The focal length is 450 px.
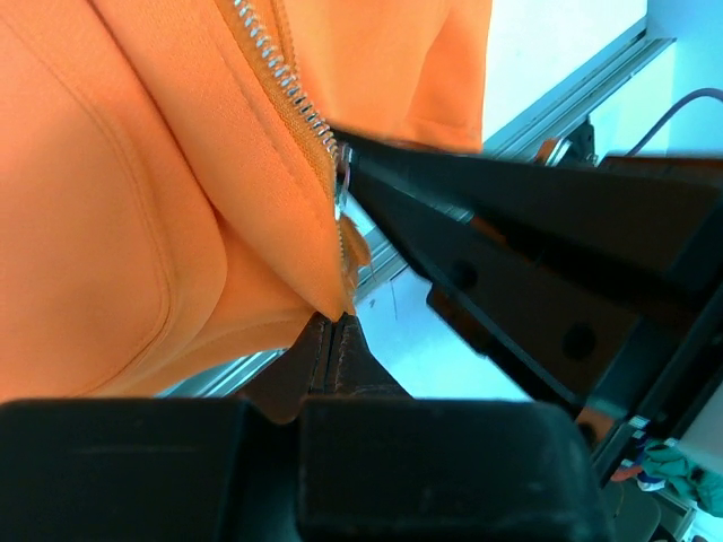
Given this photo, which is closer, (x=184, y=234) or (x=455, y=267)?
(x=455, y=267)

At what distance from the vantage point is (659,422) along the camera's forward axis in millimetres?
95

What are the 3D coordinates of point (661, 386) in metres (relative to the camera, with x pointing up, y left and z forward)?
(-0.023, -0.064, 0.090)

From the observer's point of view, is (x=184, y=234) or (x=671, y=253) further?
(x=184, y=234)

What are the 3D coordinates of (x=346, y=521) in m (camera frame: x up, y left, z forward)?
(-0.016, 0.000, 0.029)

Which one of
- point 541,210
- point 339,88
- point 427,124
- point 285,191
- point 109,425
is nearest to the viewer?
point 109,425

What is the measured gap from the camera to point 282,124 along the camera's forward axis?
0.128 meters

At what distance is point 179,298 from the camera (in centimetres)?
14.7

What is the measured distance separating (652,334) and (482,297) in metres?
0.037

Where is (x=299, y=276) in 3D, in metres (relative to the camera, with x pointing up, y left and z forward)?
(0.000, 0.016, 0.137)

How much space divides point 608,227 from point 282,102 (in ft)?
0.298

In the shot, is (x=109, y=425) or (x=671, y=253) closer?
(x=109, y=425)

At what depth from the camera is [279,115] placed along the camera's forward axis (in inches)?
5.00

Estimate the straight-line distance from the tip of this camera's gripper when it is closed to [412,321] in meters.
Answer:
0.255

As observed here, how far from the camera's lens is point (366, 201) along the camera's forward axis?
0.135m

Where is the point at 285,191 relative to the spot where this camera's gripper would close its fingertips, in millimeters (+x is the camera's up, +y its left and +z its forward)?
(42, 15, -18)

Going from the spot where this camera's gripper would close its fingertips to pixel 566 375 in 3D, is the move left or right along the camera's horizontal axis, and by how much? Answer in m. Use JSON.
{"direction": "right", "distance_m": 0.050}

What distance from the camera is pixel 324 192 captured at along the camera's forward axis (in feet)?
0.443

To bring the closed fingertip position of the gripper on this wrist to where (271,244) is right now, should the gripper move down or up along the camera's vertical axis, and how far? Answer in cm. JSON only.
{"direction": "up", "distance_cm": 2.6}

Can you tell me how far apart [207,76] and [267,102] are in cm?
1.7

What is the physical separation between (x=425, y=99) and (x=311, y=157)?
0.560ft

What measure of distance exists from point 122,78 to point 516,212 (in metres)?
0.112

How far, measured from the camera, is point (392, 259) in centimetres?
35.8

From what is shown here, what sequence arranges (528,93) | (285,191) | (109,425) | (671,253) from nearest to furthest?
(109,425) → (671,253) → (285,191) → (528,93)

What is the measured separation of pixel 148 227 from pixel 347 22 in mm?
151

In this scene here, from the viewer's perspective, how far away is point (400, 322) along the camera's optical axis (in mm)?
386

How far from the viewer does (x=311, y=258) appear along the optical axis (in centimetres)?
13.6
